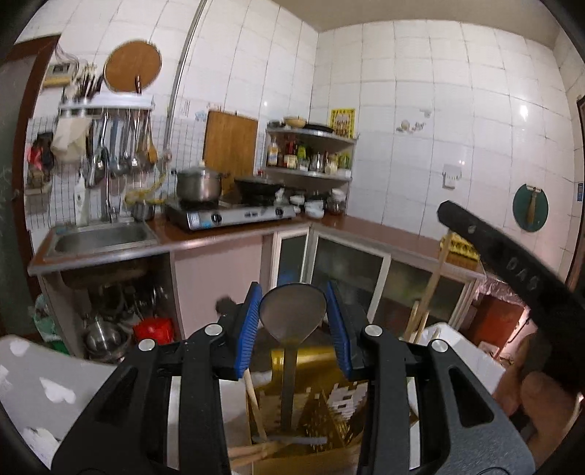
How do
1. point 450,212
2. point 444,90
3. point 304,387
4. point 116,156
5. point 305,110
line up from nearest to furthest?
point 450,212 < point 304,387 < point 116,156 < point 444,90 < point 305,110

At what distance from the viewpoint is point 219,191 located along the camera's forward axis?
3.647ft

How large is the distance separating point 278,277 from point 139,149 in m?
1.140

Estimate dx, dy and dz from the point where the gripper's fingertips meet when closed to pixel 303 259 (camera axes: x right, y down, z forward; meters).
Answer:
(0.074, 0.148, 1.388)

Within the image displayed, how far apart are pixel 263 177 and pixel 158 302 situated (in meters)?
0.971

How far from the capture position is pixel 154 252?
0.728 metres

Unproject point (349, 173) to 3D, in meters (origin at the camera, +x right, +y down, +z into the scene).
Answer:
(0.479, -0.494, 1.807)

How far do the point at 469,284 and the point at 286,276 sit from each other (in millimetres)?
1092

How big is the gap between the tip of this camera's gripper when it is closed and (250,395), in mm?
114

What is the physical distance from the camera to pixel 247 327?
0.282ft

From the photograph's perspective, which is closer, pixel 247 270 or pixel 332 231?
pixel 247 270

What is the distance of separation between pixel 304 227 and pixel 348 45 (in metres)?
1.865

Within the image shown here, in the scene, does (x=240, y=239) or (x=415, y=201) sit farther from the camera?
(x=415, y=201)

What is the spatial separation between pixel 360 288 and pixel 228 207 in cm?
90.9

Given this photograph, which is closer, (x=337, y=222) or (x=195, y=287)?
(x=195, y=287)

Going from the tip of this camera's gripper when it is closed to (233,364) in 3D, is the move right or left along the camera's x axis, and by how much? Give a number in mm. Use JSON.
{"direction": "left", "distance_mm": 19}

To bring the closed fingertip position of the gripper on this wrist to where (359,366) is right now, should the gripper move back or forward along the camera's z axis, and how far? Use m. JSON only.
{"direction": "back", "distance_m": 0.067}

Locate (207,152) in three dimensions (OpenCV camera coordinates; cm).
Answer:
(-55.9, -53.4, 135.8)

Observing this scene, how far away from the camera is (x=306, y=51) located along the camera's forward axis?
1.739 metres

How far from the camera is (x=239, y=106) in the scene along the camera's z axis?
145.4 centimetres

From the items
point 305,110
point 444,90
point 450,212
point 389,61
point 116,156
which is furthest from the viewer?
point 305,110

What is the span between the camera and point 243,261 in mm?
1189

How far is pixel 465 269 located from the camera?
0.870m

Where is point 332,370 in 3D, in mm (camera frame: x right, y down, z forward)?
(37, 126, 176)

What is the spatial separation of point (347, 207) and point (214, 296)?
1.324m

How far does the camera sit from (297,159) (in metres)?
1.745

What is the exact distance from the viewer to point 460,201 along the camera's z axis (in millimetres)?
1291
